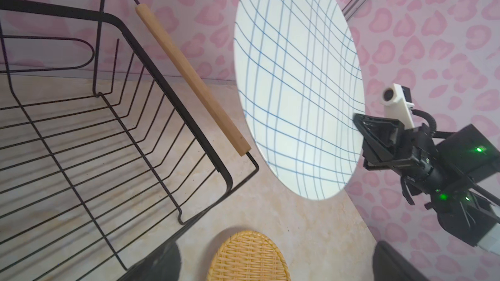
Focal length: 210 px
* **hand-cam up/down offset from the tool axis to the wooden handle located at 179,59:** 4.3 cm up
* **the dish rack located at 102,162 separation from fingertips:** 37.0 cm
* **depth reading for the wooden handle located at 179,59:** 28.7 cm
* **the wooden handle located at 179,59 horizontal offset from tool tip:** 12.6 cm to the left
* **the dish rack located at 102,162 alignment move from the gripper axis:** 27.4 cm to the left; 10.4 cm down
